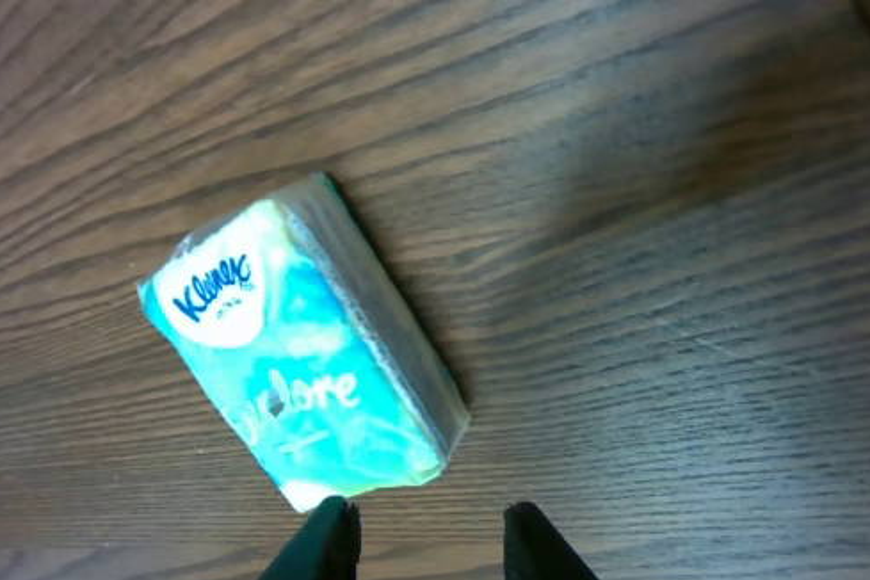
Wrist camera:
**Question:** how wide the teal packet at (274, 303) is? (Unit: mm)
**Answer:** 53 mm

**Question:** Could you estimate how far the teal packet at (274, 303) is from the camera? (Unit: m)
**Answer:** 0.126 m

